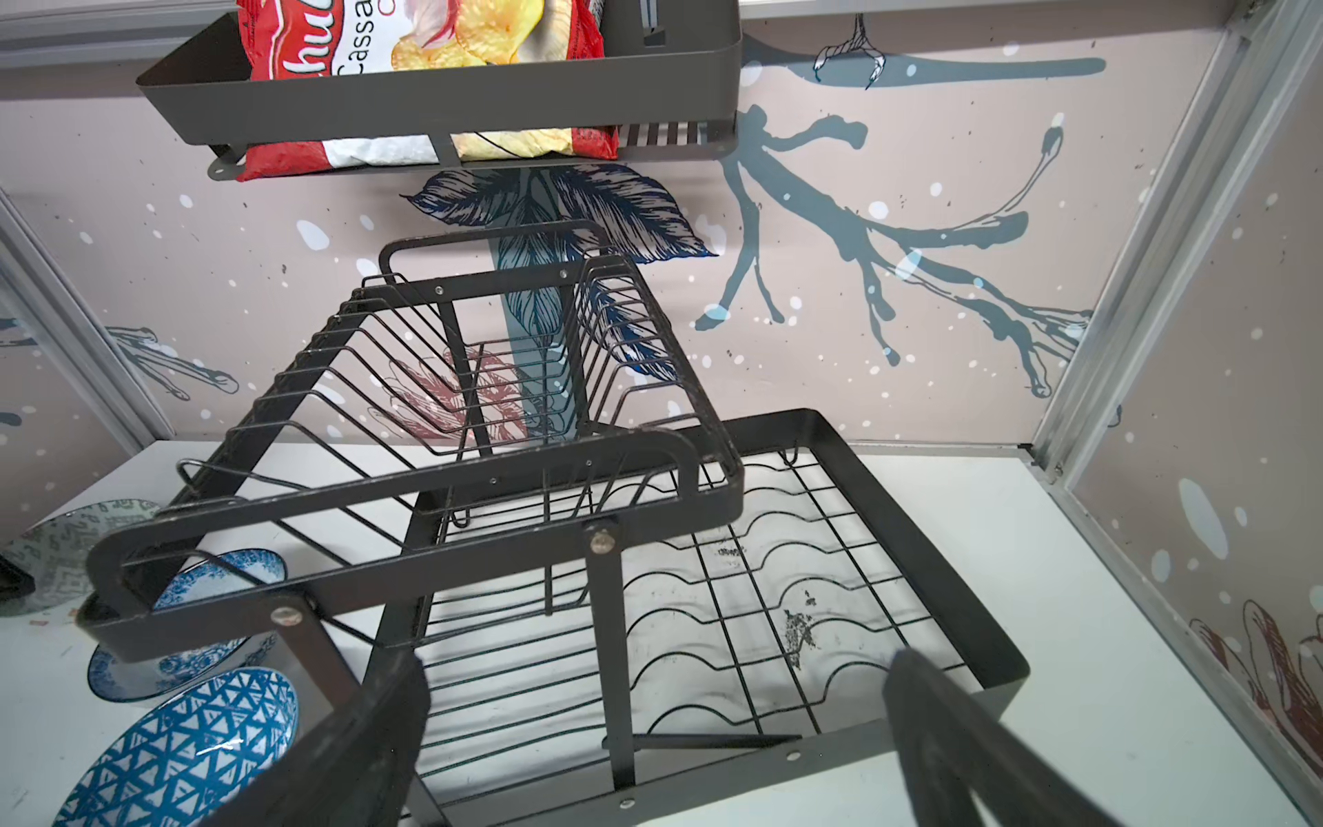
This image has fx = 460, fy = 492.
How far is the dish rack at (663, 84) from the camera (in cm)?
29.7
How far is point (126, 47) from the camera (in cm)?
39.7
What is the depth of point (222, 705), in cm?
31.1
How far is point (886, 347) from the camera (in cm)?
53.1
